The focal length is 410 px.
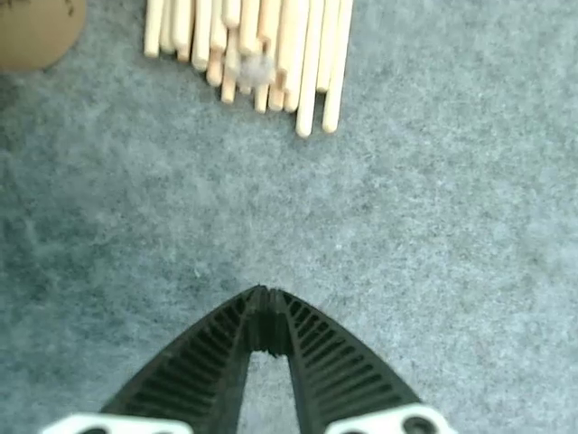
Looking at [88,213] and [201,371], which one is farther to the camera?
[88,213]

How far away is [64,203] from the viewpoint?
0.13 metres

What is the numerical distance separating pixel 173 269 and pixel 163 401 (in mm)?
59

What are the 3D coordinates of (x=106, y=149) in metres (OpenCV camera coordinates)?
(-0.064, -0.022, 0.136)

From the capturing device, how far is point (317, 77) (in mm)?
148

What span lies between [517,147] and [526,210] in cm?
2.6

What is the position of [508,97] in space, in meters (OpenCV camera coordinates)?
(0.086, -0.050, 0.170)

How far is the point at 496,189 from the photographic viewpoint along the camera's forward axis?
16.4 centimetres

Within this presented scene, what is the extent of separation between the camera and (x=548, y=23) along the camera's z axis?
17.9cm

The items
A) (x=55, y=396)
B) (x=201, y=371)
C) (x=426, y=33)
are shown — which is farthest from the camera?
(x=426, y=33)

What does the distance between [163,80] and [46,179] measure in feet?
0.16

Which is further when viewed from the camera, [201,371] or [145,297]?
[145,297]

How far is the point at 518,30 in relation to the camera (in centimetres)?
17.5

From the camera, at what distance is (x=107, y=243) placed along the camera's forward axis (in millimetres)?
134

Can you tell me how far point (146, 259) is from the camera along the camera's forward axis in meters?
0.14

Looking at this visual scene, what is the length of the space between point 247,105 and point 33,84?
0.07 metres

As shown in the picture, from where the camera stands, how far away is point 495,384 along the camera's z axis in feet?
0.53

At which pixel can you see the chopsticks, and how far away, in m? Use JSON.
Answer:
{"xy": [261, 44], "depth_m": 0.139}
